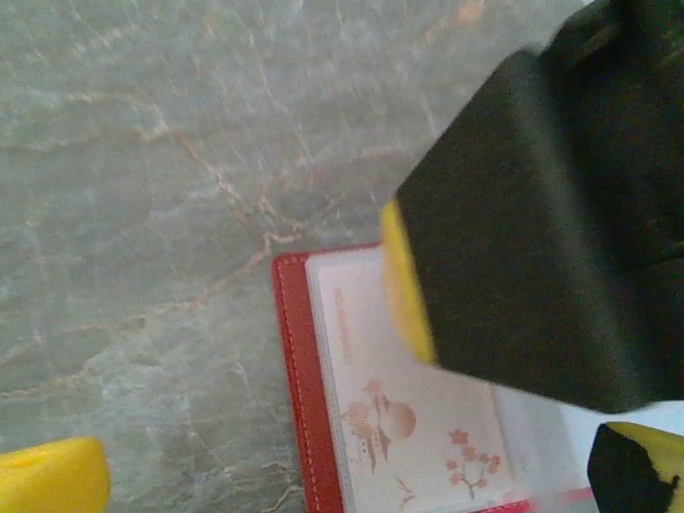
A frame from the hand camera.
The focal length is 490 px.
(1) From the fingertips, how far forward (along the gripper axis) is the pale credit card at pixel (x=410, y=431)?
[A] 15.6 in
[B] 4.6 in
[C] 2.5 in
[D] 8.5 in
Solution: C
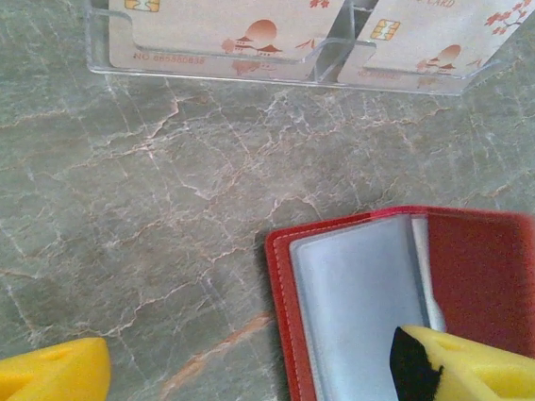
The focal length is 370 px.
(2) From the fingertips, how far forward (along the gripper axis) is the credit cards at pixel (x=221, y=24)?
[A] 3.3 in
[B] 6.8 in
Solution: A
